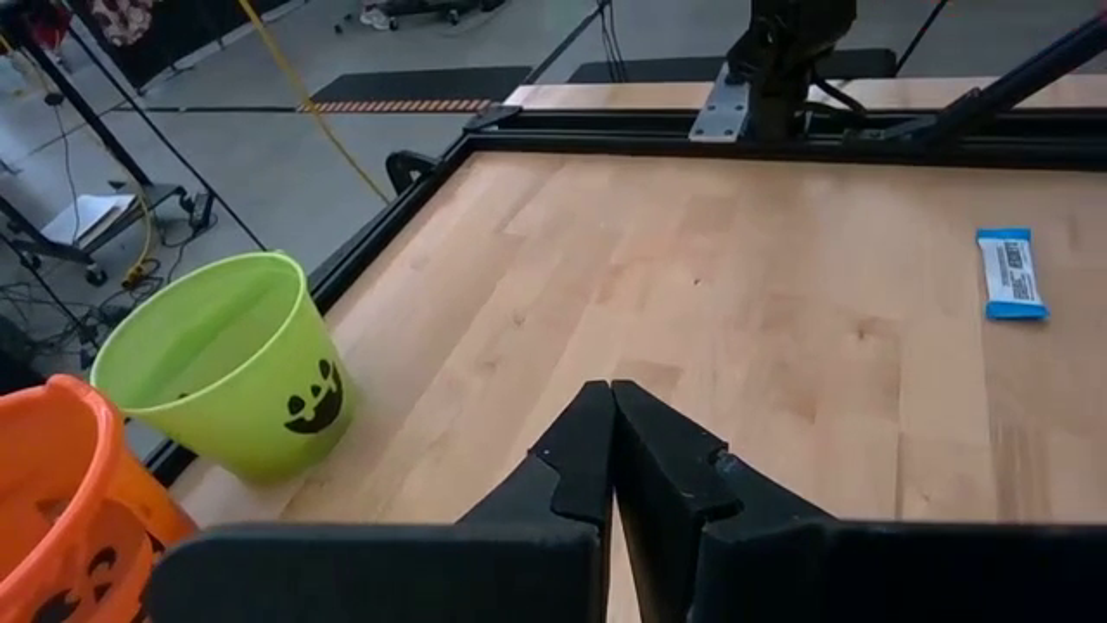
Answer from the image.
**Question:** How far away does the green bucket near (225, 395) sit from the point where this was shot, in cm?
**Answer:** about 33.8 centimeters

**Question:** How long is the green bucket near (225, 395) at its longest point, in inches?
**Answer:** about 6.5 inches

